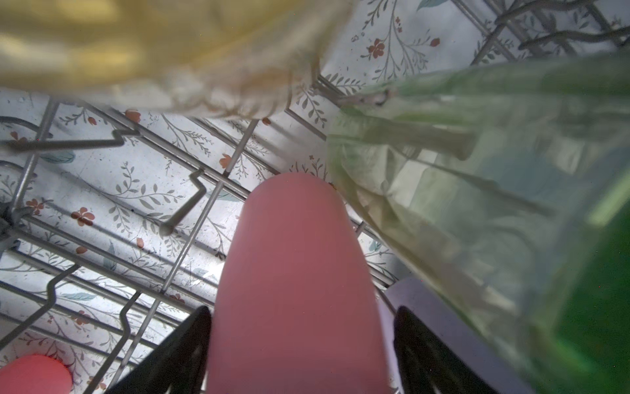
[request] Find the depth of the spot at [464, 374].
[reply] 6.2 cm
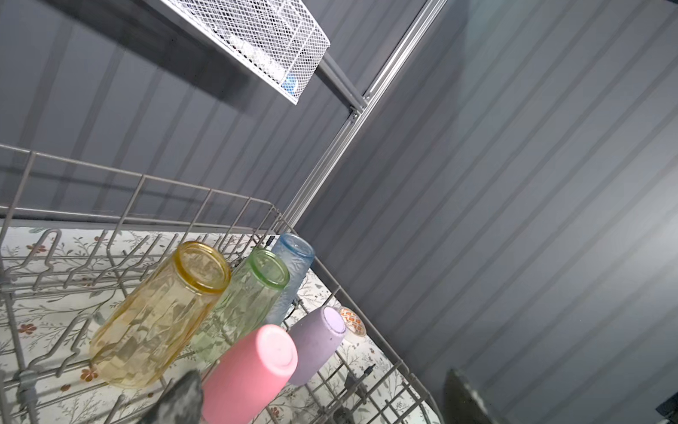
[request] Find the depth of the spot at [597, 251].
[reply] 64.0 cm
